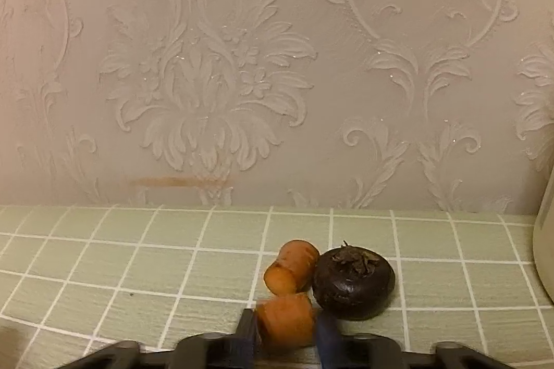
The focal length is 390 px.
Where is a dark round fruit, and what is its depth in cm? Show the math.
Position in the image: (352, 278)
Endpoints: (314, 272), (391, 294)
Size in pixels = sqrt((391 - 314)^2 + (294 - 272)^2) = 80 px
Physical size ≈ 3.7 cm
Depth = focal length * physical size / size in pixels = 390 * 3.7 / 80 = 18.0 cm
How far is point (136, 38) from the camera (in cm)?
20.7
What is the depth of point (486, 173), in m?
0.234
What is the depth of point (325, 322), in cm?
11.9
